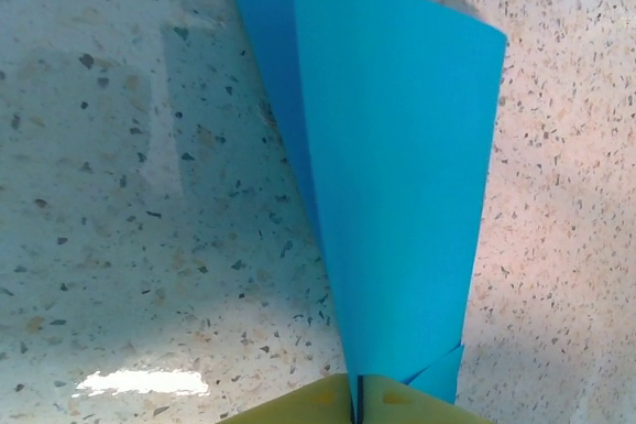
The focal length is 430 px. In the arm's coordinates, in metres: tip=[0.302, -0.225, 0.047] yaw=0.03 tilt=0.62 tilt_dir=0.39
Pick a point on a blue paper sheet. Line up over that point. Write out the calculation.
Blue paper sheet: at (399, 78)
Where the gripper would land: (286, 329)
Offset right in the image ≈ 0.034 m
Offset up in the image ≈ 0.069 m
Image right, in the arm's axes = (cos(yaw), sin(yaw)) = (cos(0.03), sin(0.03)) = (1.000, 0.030)
Image up, in the arm's axes = (-sin(yaw), cos(yaw)) = (-0.030, 1.000)
Move = offset right × image right + offset up × image up = 0.034 × (1.000, 0.030) + 0.069 × (-0.030, 1.000) = (0.032, 0.070) m
Target = tip + move = (0.302, -0.225) + (0.032, 0.070) = (0.334, -0.155) m
Distance to move = √(0.032² + 0.070²) = 0.077 m
Lined up to begin with (within 0.02 m)? 0.077 ≥ 0.02, so no
